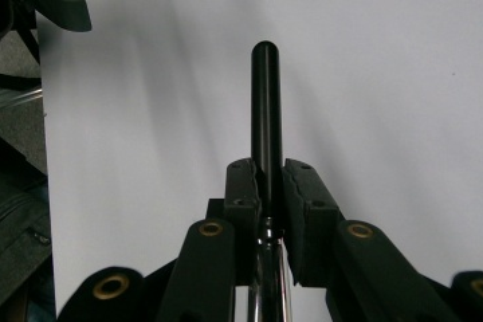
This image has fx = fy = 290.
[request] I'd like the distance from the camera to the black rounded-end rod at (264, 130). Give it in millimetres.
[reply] 92
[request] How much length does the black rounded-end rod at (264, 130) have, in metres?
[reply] 0.059
